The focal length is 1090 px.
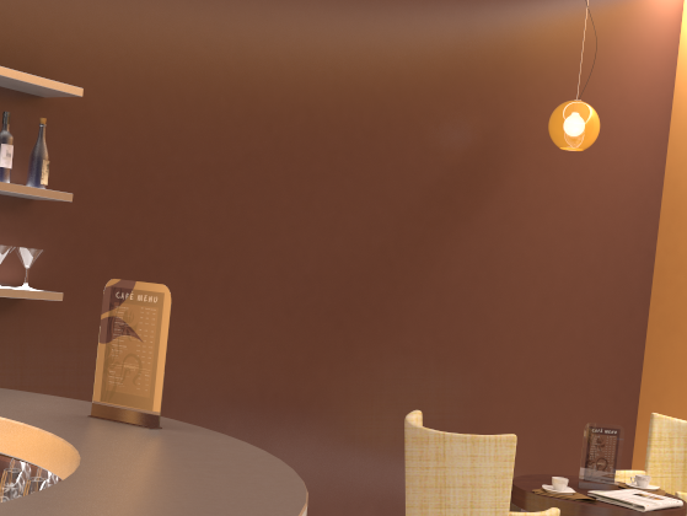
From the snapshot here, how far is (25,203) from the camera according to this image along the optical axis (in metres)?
4.83

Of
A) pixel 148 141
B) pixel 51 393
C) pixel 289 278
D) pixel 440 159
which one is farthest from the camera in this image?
pixel 440 159

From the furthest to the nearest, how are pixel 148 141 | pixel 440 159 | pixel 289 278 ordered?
pixel 440 159, pixel 289 278, pixel 148 141

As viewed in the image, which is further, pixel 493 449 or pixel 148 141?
pixel 148 141

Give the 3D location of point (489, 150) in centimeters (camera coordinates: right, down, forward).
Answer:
(90, -66, 672)

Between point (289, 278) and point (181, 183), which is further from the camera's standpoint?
point (289, 278)

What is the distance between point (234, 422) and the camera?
18.8 feet

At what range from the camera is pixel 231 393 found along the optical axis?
5723 millimetres

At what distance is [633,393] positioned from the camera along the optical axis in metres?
7.38

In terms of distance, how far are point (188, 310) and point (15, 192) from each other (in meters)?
1.27

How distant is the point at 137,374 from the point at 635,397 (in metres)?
4.99

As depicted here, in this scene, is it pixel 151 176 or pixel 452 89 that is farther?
pixel 452 89

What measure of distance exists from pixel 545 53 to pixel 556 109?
0.75 metres

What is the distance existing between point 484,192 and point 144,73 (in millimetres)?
2357

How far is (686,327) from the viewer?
7.10m

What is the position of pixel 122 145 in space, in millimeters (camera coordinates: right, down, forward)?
(-1027, -520, 5198)

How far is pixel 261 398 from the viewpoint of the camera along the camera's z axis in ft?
19.2

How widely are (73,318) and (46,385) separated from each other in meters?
0.32

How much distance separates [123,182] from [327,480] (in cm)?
209

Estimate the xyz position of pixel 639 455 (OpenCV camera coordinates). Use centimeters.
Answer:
(204, 136, 734)

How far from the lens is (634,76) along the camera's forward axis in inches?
287

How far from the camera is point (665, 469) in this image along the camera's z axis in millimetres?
6192

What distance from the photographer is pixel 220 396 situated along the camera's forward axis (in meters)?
5.68
